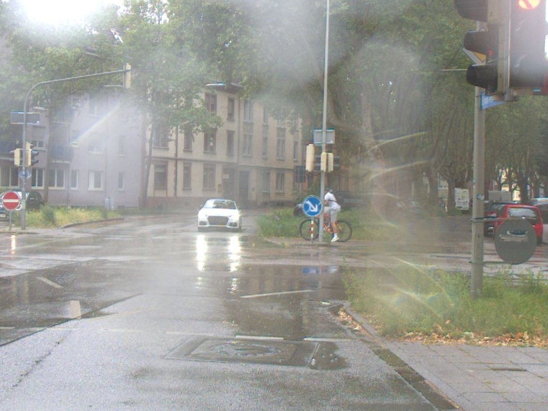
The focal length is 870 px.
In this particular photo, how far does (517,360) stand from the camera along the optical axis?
27.2 feet

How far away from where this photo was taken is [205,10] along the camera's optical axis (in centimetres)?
3469

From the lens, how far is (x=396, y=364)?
7.95 m

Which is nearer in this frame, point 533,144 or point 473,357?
point 533,144

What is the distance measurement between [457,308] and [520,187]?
3005mm

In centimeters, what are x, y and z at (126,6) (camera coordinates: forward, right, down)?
(6456, -1105, -1428)

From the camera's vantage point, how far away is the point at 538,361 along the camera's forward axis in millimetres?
8220

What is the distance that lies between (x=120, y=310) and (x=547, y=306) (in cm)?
514

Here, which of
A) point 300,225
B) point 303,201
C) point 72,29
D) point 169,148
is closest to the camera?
point 303,201

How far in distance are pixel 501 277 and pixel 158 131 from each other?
64526mm

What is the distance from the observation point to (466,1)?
7.27m

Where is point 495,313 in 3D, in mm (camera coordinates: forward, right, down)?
(10119, 2504, 1173)

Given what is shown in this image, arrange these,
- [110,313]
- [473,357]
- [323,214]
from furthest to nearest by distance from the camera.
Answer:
[323,214] → [110,313] → [473,357]

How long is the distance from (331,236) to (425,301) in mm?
17099

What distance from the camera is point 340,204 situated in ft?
100

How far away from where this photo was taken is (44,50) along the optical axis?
2057 inches

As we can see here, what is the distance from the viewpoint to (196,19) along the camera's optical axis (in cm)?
3505

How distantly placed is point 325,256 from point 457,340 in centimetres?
1851

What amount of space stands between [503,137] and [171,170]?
229 ft

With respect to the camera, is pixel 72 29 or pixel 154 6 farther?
pixel 154 6

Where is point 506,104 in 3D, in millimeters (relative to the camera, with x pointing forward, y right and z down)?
(7385, 1930, -807)

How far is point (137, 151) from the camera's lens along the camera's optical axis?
235ft

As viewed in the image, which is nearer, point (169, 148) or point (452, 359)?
point (452, 359)
